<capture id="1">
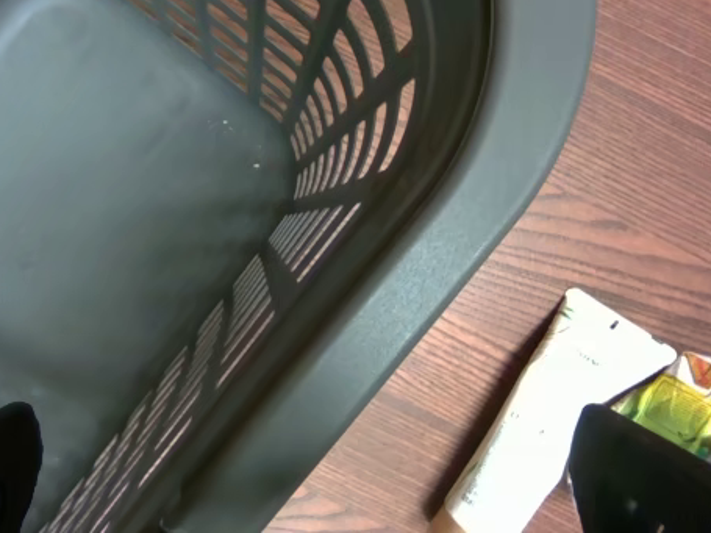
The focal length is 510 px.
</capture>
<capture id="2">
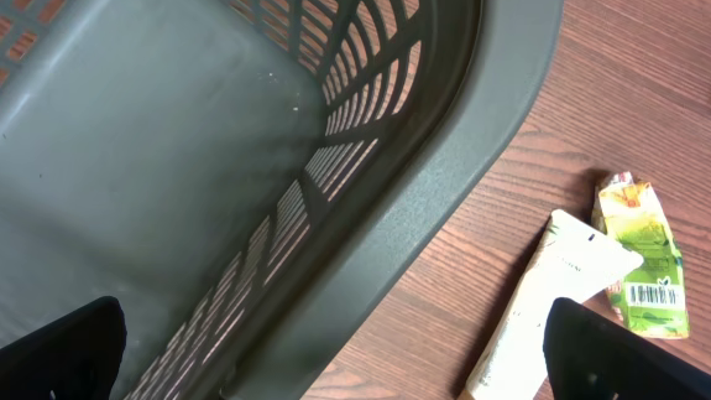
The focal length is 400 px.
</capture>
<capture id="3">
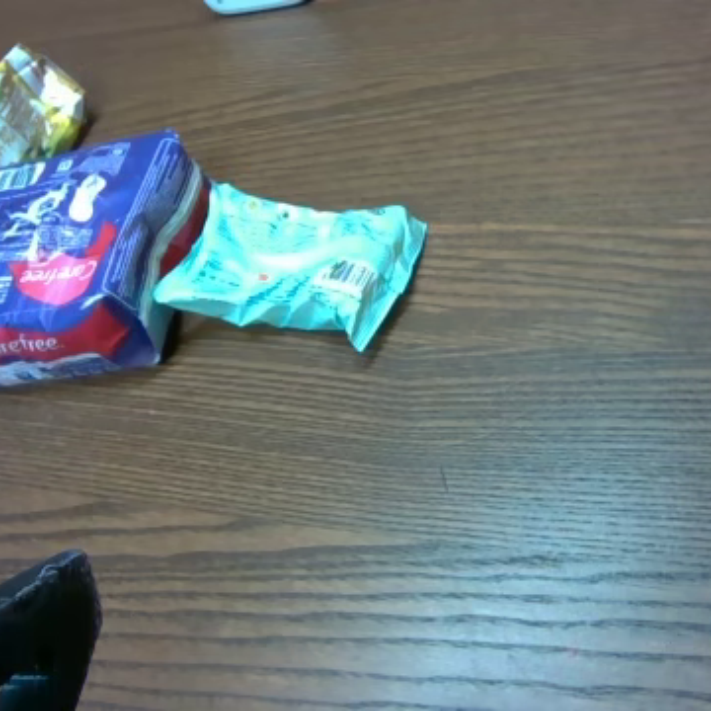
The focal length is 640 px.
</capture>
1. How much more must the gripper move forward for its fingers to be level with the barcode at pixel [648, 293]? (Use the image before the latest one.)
The barcode at pixel [648, 293]: 196 mm.
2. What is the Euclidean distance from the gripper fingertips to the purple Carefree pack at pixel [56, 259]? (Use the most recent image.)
roughly 277 mm
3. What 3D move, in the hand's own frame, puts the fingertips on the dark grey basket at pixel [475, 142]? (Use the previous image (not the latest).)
34 mm to the right, 40 mm up and 13 mm forward in the hand's frame.
